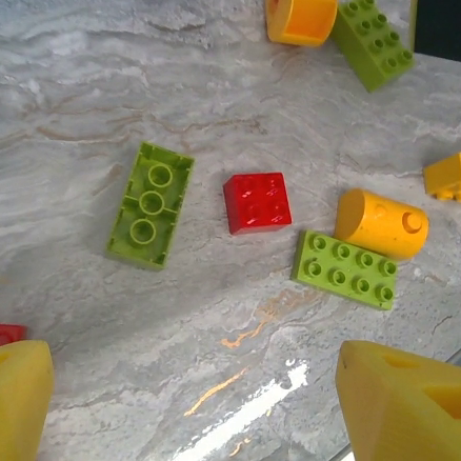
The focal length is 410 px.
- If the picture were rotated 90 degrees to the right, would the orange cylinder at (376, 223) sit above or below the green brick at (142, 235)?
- Below.
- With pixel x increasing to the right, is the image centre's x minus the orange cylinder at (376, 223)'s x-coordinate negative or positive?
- Negative.
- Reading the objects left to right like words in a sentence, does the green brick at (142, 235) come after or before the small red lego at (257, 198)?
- Before.
